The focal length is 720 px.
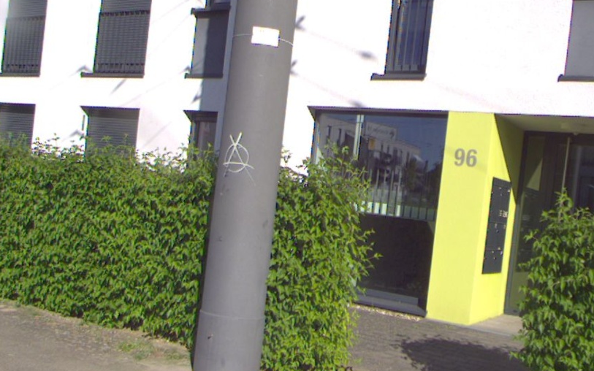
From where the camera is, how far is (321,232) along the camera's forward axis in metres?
5.74

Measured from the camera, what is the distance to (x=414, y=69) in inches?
368

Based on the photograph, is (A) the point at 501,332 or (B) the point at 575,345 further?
(A) the point at 501,332

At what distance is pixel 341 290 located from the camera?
5.92 meters

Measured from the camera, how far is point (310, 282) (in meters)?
5.73

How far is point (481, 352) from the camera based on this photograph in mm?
7064

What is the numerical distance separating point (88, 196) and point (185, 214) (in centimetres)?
133

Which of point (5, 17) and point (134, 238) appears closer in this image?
point (134, 238)

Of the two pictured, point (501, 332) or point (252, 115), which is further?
point (501, 332)

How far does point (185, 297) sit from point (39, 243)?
75.6 inches

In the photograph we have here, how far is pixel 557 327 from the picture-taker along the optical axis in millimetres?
4596

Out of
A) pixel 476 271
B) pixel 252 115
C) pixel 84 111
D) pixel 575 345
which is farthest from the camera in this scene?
pixel 84 111

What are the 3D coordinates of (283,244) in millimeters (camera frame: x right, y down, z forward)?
(-103, 461, 5865)

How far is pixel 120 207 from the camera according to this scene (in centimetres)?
677

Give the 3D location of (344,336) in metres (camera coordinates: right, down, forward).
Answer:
(0.39, 1.19, 5.83)

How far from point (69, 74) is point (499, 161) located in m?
7.71

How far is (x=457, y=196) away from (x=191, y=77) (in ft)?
15.1

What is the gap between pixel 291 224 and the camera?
5850 mm

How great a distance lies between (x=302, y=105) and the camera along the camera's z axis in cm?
993

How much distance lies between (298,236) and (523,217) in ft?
15.7

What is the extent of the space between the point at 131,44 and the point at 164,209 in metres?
6.80

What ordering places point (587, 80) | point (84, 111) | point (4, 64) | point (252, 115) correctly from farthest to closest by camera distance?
point (4, 64)
point (84, 111)
point (587, 80)
point (252, 115)

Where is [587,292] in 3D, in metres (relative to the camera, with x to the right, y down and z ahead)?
(1.85, 0.66, 4.53)
